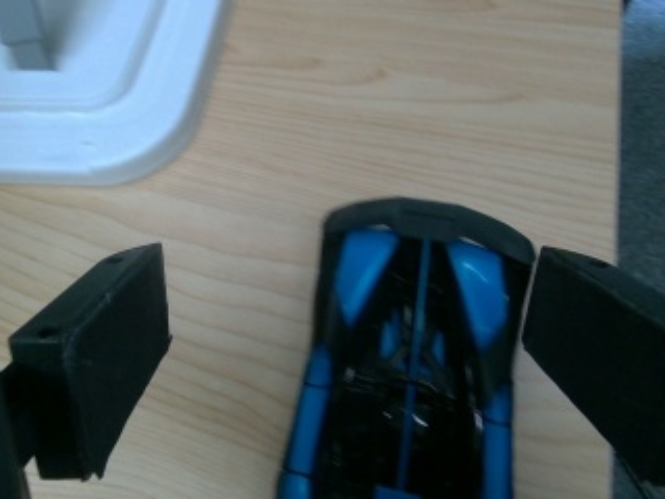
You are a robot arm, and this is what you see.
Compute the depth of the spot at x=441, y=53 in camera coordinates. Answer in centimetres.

23.1 cm

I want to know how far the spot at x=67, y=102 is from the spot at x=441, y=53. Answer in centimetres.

18.6 cm

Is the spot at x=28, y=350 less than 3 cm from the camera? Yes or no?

no

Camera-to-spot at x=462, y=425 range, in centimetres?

12.9 cm

